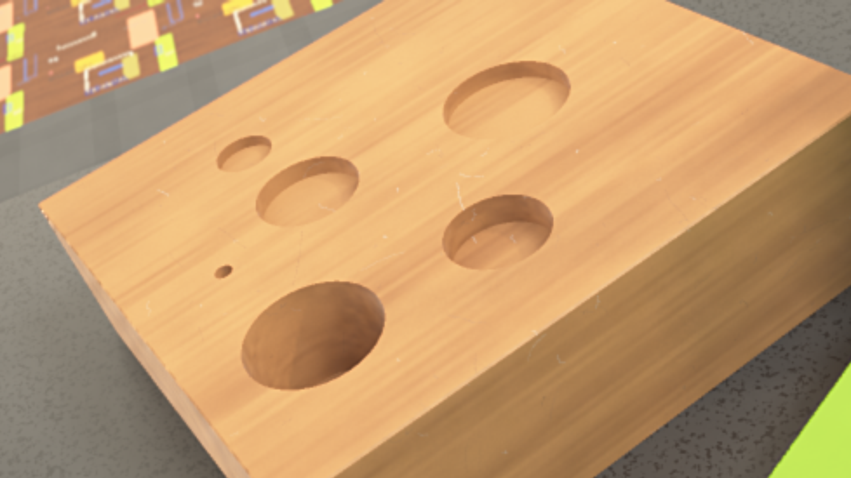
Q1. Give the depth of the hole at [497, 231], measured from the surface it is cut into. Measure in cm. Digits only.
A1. 0.9

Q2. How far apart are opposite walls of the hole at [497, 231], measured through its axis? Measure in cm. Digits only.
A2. 2.7

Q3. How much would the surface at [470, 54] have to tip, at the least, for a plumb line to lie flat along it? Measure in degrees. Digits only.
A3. 90

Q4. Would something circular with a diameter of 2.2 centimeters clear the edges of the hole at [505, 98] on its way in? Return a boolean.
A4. True

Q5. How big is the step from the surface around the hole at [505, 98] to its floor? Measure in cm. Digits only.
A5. 0.5

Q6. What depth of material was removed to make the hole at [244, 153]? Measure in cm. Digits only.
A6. 0.4

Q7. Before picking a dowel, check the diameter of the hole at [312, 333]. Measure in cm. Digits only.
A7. 3.5

